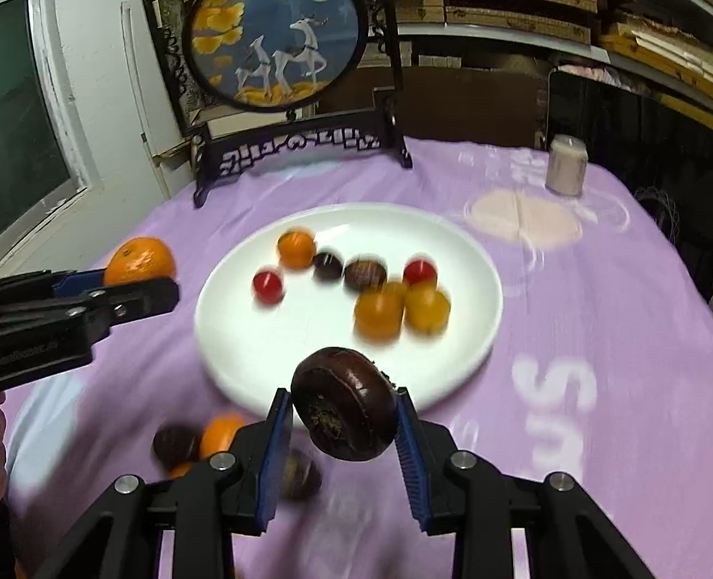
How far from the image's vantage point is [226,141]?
1.759 ft

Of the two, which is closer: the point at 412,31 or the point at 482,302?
the point at 482,302

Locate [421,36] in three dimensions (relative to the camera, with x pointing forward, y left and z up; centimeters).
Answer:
(95.9, -24.5, 94.0)

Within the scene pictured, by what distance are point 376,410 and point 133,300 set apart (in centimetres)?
11.4

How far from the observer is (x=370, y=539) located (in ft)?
0.492

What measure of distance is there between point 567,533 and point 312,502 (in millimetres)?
164

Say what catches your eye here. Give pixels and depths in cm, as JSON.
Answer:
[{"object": "pale can", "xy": [566, 165], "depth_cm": 41.4}, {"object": "dark round fruit", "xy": [344, 412], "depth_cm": 10.1}]

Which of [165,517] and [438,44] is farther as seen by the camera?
[438,44]

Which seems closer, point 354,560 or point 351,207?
point 354,560

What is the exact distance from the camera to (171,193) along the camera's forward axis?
1390 mm

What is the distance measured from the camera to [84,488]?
16.0cm

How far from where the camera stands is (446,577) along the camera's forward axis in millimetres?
126

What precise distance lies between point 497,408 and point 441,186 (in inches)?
14.06

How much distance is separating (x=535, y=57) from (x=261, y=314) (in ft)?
4.274

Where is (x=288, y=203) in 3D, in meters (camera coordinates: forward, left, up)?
(0.480, 0.100, 0.128)

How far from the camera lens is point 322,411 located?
0.106m

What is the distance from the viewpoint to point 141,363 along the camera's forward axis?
254mm

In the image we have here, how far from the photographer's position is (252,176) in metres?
0.589
